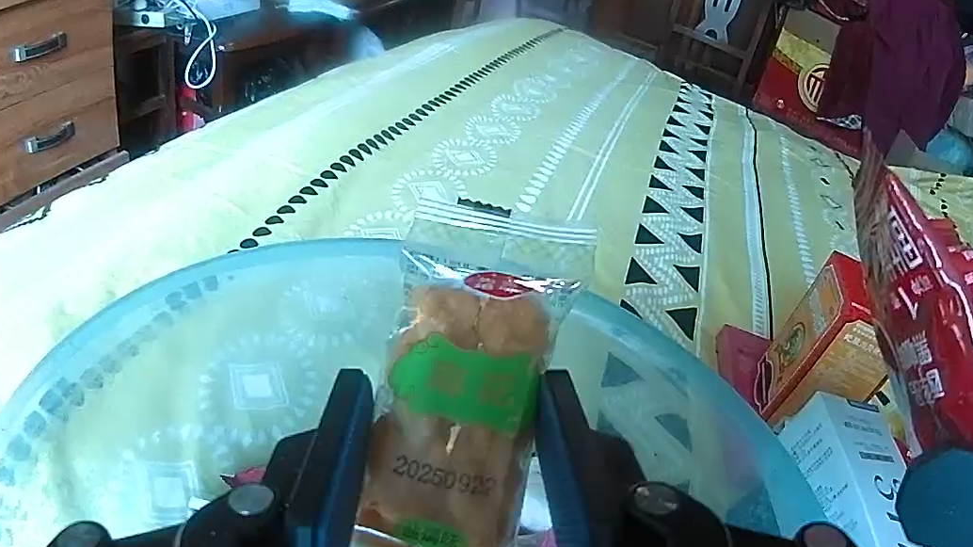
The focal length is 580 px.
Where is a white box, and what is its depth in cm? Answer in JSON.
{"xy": [848, 458], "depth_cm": 22.4}
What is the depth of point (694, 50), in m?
1.80
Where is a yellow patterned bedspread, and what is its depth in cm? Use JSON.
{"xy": [717, 211], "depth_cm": 70.0}
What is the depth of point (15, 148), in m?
0.80
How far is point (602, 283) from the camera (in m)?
0.52
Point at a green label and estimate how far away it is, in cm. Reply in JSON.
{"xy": [440, 381], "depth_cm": 11.3}
